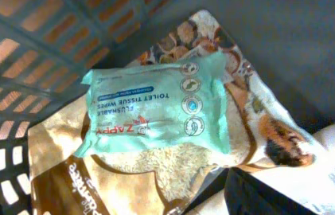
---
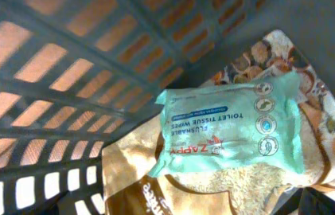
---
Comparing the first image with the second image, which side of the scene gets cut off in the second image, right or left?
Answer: right
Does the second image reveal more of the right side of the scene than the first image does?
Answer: no
